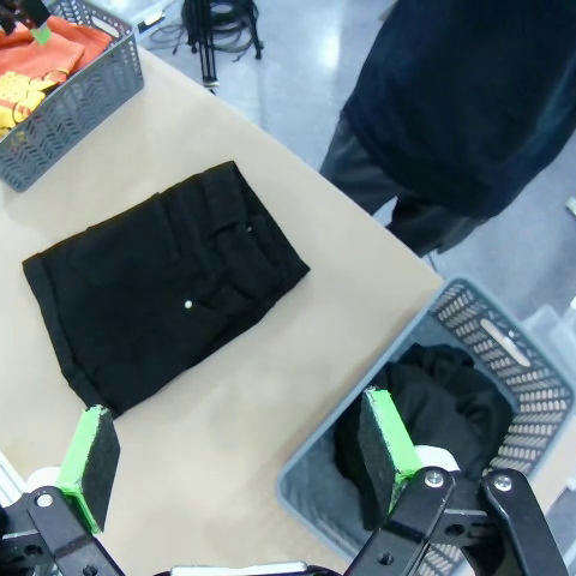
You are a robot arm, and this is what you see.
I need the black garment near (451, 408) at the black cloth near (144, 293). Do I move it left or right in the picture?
left

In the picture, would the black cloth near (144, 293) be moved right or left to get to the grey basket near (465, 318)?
right

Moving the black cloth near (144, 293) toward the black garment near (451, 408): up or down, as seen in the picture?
down

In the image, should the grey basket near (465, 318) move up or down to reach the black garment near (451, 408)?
down

